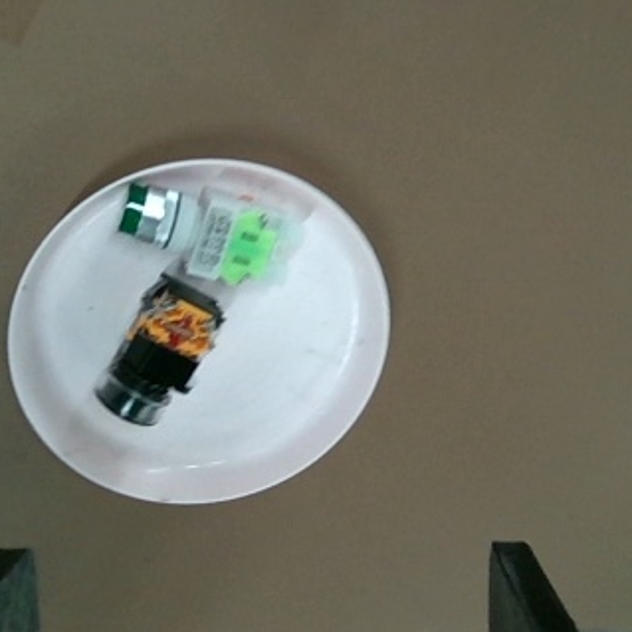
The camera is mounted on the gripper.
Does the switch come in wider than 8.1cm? no
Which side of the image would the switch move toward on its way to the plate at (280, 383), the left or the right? right
